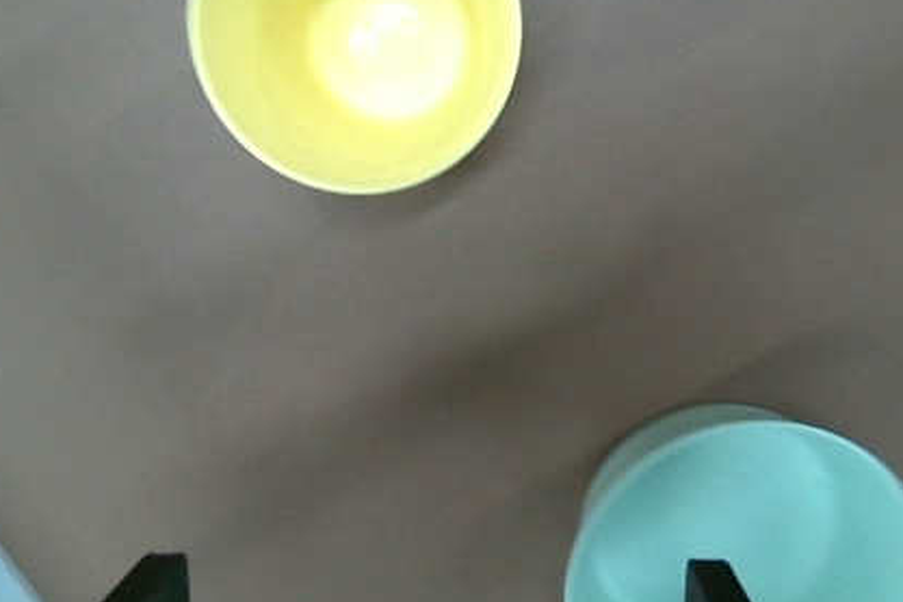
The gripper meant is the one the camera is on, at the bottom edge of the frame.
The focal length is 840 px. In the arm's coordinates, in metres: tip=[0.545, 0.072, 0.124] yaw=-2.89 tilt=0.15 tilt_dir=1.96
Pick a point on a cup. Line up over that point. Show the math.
Cup: pixel (351, 20)
Going straight down, the gripper lands at: (456, 348)
Offset right in the picture: about -0.030 m
Offset up in the picture: about 0.110 m
Picture right, in the arm's axes = (cos(yaw), sin(yaw)) = (cos(-2.89), sin(-2.89)) = (-0.969, -0.249)
Picture up, in the arm's axes = (-sin(yaw), cos(yaw)) = (0.249, -0.969)
Move = offset right * picture right + offset up * picture up = -0.030 * (-0.969, -0.249) + 0.110 * (0.249, -0.969) = (0.056, -0.099) m
Target = tip + move = (0.545, 0.072) + (0.056, -0.099) = (0.601, -0.027) m
Distance to move = sqrt(0.056^2 + (-0.099)^2) = 0.114 m
Already lined up (within 0.02 m)? 0.114 >= 0.02, so no
